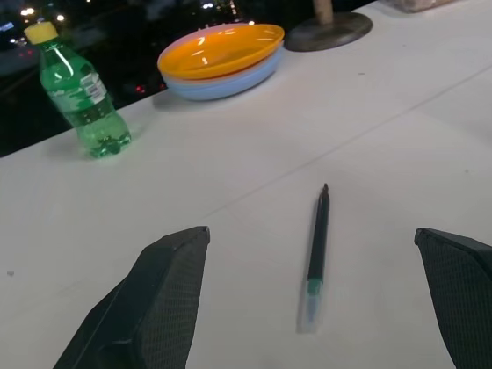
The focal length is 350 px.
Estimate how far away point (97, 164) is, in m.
0.443
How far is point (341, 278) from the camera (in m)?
0.219
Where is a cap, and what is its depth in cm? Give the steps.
Location: (39, 32)
Opposite edges: (27, 37), (54, 28)
Apparent size = sqrt((54 - 27)**2 + (37 - 28)**2) = 28 px
Physical size ~ 2.9 cm
Distance from the camera = focal length * physical size / apparent size = 350 * 2.9 / 28 = 36.2 cm
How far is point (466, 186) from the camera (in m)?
0.256
